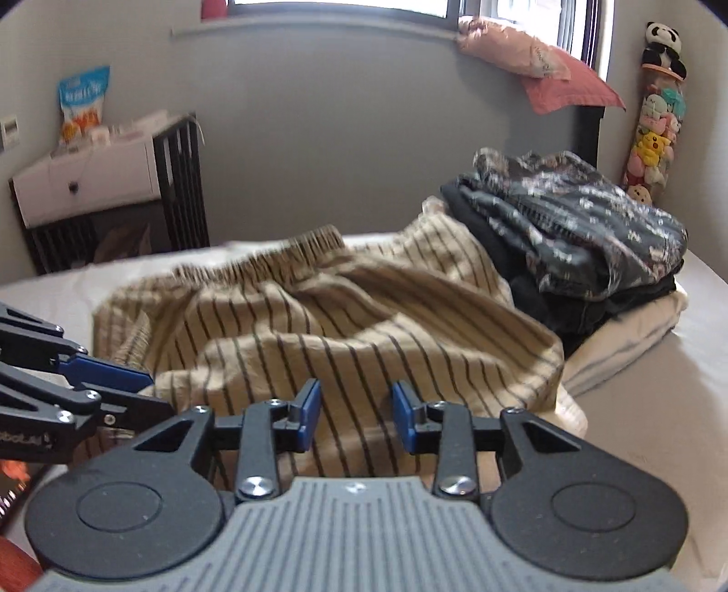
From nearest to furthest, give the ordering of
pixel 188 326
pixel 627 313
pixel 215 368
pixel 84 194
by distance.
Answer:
1. pixel 215 368
2. pixel 188 326
3. pixel 627 313
4. pixel 84 194

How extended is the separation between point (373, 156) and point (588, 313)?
1068 mm

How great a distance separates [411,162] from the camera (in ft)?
3.80

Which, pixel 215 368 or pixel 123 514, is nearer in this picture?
pixel 123 514

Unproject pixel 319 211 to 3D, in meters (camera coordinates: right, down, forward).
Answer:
(-0.157, -0.351, 1.216)

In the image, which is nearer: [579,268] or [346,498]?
[346,498]

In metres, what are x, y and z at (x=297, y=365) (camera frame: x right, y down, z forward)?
(-0.027, 0.025, 0.141)

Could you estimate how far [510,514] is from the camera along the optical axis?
4.6cm

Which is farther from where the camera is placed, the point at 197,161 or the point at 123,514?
the point at 197,161

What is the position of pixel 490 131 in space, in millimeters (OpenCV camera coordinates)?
(499, -680, 1125)

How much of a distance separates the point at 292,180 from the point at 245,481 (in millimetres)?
1175

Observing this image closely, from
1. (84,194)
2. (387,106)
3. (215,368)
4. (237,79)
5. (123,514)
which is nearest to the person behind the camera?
(123,514)

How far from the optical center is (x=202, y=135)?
0.92m

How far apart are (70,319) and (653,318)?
0.70 m

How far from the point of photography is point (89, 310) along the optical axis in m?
0.33

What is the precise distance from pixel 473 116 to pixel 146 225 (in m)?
1.24

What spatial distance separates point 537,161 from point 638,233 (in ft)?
0.55

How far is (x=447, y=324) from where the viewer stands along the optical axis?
20.7 centimetres

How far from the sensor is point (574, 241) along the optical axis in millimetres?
226

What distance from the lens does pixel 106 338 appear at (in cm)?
20.2

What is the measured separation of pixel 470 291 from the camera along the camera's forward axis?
0.21m

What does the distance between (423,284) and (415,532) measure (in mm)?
182

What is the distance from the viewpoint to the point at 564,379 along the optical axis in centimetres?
23.0
